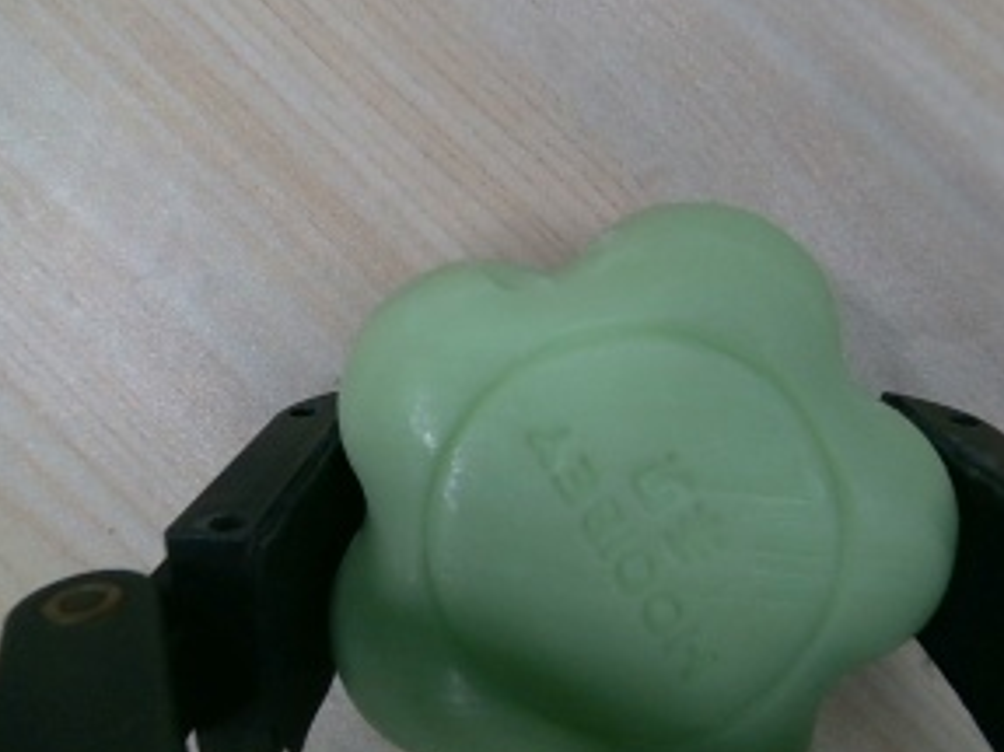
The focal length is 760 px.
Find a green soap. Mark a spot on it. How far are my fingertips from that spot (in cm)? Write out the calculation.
Where the fingertips would meet: pixel (604, 425), depth ≈ 11.2 cm
Green soap: pixel (655, 540), depth ≈ 6.1 cm
Forward = object depth - fingertip depth = 6.1 - 11.2 = -5.1 cm
Right of the fingertips ≈ 0.0 cm
Down from the fingertips ≈ 0.6 cm
Total distance = √(forward² + right² + down²) = √((-5.1)² + 0.0² + 0.6²) = 5.1 cm
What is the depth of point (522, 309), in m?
0.063
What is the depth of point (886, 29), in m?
0.104
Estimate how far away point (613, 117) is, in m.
0.105
